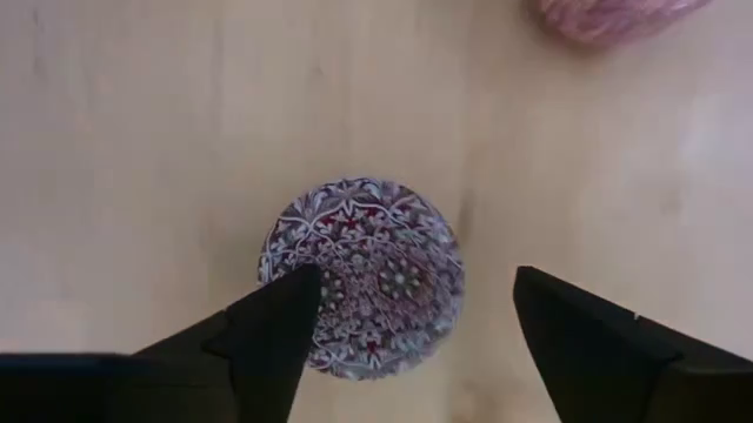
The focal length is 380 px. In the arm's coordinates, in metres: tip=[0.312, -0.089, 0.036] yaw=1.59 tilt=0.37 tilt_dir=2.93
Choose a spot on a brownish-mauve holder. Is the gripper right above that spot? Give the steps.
Brownish-mauve holder: at (362, 273)
Where the gripper would land: (414, 281)
Gap right in the picture ≈ -0.015 m
Gap up in the picture ≈ 0.002 m
Picture right, in the arm's axes = (cos(yaw), sin(yaw)) = (cos(1.59), sin(1.59)) = (-0.019, 1.000)
Picture up, in the arm's axes = (-sin(yaw), cos(yaw)) = (-1.000, -0.019)
Move = gap right × picture right + gap up × picture up = -0.015 × (-0.019, 1.000) + 0.002 × (-1.000, -0.019) = (-0.002, -0.015) m
Goal = tip + move = (0.312, -0.089) + (-0.002, -0.015) = (0.310, -0.104) m
Length of the move = √((-0.002)² + (-0.015)²) = 0.015 m
Lined up (within 0.02 m)? 0.015 < 0.02, so yes
